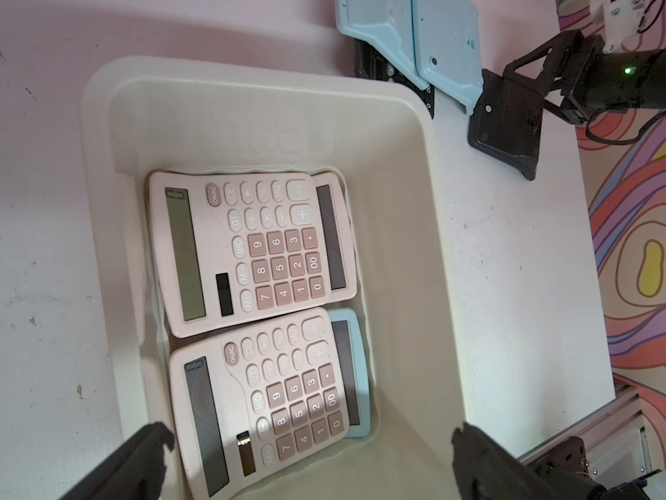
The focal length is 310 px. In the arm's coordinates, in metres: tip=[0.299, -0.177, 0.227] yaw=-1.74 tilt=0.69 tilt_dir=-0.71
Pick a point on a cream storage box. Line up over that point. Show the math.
Cream storage box: pixel (403, 199)
Where the gripper would land: (226, 359)
Gap right in the image ~ 0.120 m
Gap up in the image ~ 0.116 m
Image right, in the arm's axes = (cos(yaw), sin(yaw)) = (cos(-1.74), sin(-1.74)) = (-0.168, -0.986)
Image up, in the arm's axes = (-sin(yaw), cos(yaw)) = (0.986, -0.168)
Move = gap right * image right + gap up * image up = 0.120 * (-0.168, -0.986) + 0.116 * (0.986, -0.168) = (0.094, -0.138) m
New position = tip + move = (0.299, -0.177) + (0.094, -0.138) = (0.393, -0.315) m
Length of the move = sqrt(0.094**2 + (-0.138)**2) = 0.167 m
Lined up before the move (within 0.02 m)? 0.167 >= 0.02, so no
